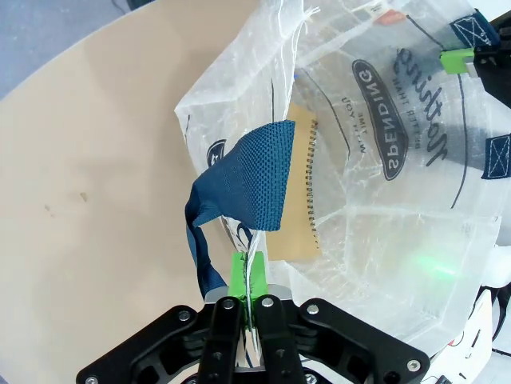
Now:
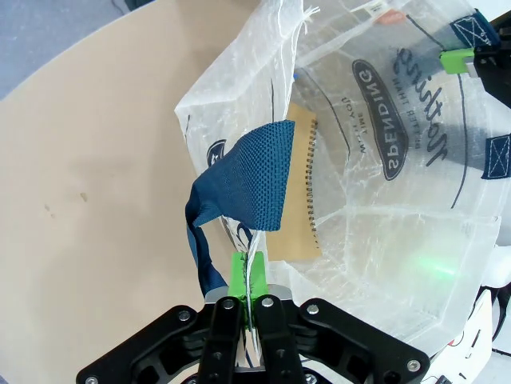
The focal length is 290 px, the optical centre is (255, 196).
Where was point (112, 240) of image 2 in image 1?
[112, 240]
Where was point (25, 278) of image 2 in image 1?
[25, 278]
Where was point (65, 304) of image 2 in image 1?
[66, 304]
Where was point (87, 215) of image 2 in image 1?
[87, 215]
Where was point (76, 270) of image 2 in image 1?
[76, 269]
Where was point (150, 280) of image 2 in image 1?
[150, 280]
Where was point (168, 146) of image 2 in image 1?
[168, 147]
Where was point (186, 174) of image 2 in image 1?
[186, 174]
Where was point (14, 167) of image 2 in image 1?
[15, 168]
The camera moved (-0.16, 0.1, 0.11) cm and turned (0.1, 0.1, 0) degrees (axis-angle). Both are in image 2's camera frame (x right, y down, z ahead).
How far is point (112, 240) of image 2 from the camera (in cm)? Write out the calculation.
Same point in image 1: (112, 240)
Lens distortion: too large to triangulate
Depth ≈ 34.6 cm
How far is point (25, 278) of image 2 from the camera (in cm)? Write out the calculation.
Same point in image 1: (25, 278)
Lens distortion: too large to triangulate
Depth ≈ 30.6 cm
